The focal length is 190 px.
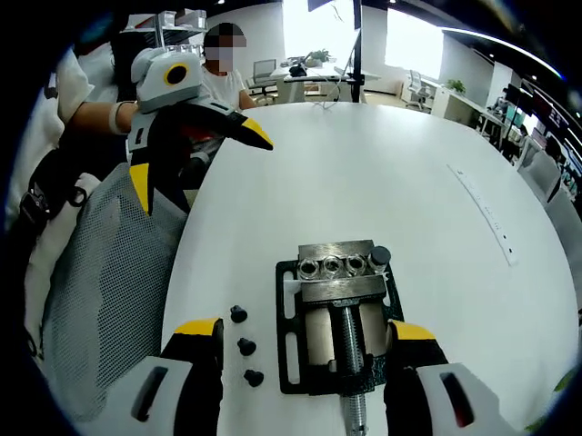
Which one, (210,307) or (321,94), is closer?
(210,307)

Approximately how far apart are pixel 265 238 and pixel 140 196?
170mm

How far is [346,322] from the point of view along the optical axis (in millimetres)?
154

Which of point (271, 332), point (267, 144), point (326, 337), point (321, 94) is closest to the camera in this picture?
point (326, 337)

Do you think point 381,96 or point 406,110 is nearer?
point 406,110

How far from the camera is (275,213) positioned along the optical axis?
286 mm

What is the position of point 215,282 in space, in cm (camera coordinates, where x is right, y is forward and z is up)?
(-10.5, 22.3, -6.5)

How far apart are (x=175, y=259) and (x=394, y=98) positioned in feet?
17.236

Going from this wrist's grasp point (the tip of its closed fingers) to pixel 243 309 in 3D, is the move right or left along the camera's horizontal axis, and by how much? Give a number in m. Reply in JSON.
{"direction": "left", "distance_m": 0.066}

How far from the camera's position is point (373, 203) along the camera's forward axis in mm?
287

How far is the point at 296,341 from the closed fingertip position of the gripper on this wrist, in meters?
0.074

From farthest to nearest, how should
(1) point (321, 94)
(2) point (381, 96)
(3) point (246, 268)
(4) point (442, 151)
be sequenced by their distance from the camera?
(2) point (381, 96) → (1) point (321, 94) → (4) point (442, 151) → (3) point (246, 268)

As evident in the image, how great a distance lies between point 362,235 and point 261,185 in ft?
0.622

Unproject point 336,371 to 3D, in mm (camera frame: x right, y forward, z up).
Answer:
(34, 137, -127)

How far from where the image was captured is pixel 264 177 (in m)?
0.342

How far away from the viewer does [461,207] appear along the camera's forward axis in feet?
0.905

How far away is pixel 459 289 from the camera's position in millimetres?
189

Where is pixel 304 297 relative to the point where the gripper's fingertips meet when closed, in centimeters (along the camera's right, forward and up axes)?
(0.1, 3.8, 0.3)

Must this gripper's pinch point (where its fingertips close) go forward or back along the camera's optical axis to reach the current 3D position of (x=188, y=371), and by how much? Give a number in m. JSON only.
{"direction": "back", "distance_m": 0.056}

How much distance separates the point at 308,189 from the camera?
314 millimetres

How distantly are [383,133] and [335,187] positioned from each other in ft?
0.962

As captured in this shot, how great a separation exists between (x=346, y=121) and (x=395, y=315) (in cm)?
53.2

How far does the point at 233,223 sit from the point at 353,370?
0.245 meters

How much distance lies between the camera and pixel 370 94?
3.561 metres

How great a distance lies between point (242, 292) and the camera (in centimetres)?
21.4

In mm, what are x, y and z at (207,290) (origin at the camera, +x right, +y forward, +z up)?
(-115, 216, -75)
